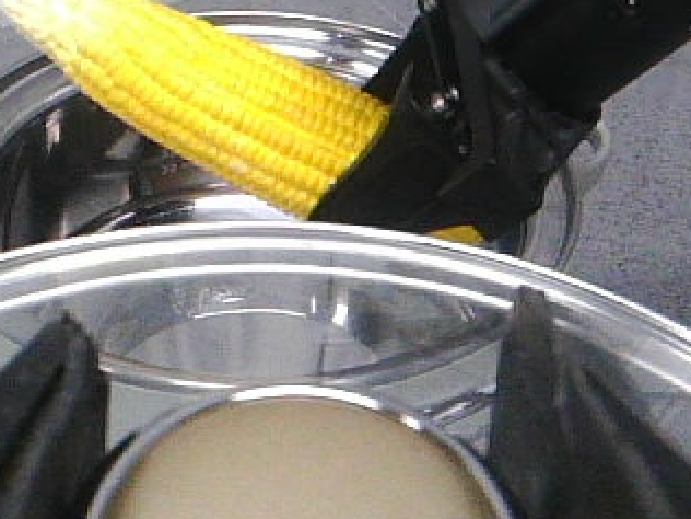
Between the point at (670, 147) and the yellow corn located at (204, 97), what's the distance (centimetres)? approx. 40.7 cm
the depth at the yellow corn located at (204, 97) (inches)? approx. 14.0 in
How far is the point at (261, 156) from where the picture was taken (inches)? approx. 13.9 in
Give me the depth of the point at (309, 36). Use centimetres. approx. 49.0 cm
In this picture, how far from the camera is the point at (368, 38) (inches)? approx. 19.1 in
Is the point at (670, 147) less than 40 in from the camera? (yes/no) yes
